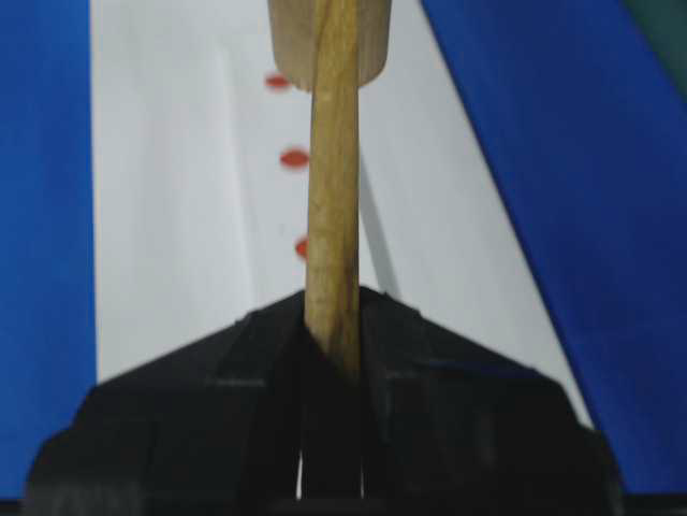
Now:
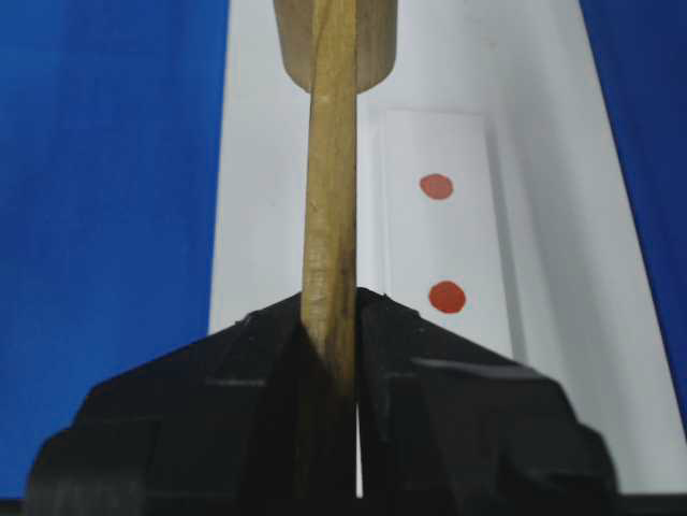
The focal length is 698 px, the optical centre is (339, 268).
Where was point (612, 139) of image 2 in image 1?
[434, 30]
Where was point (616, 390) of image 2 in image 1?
[454, 211]
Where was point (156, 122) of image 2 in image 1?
[37, 69]
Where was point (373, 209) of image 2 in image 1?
[233, 106]
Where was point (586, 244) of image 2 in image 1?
[419, 109]
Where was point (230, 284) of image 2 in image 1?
[115, 180]
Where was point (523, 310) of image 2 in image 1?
[370, 164]
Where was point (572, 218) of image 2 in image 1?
[406, 92]
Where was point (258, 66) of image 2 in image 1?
[124, 16]
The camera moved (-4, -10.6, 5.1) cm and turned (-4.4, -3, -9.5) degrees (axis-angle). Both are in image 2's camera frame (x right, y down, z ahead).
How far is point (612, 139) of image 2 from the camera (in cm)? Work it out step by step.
Same point in image 1: (434, 30)
Lens distortion: small
With the camera's turn undone = (434, 30) rotated by (4.4, 3, 9.5) degrees = (519, -11)
Shift in y = -11 - 139 = -150 px
Pixels from centre = -11 - 268 = -279 px
Depth = (focal length · move down - pixels from centre · move ahead) / shift = (698 · (-10.6) - (-279) · 5.1) / (-150) = (-7398.8 - (-1422.9)) / (-150) = -5975.9 / (-150) = 39.8 cm
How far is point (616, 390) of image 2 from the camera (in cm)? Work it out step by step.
Same point in image 1: (454, 211)
Lens distortion: small
With the camera's turn undone = (454, 211) rotated by (4.4, 3, 9.5) degrees = (505, 179)
Shift in y = 179 - 390 = -211 px
Pixels from centre = 179 - 268 = -89 px
Depth = (focal length · move down - pixels from centre · move ahead) / shift = (698 · (-10.6) - (-89) · 5.1) / (-211) = (-7398.8 - (-453.9)) / (-211) = -6944.9 / (-211) = 32.9 cm
